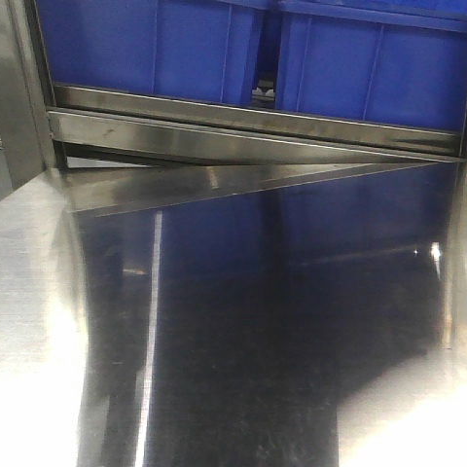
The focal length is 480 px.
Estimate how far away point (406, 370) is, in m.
0.276
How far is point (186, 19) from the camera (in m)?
0.671
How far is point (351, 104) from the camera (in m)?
0.706
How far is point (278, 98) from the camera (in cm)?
72.5
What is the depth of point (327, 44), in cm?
67.6
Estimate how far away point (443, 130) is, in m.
0.718
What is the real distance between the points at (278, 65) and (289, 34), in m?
0.049
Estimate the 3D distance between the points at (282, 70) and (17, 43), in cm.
35.1
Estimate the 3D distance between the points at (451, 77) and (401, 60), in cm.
7.7
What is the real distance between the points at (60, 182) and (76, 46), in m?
0.198
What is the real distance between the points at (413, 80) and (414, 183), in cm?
15.5
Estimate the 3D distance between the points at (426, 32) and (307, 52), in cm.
16.5
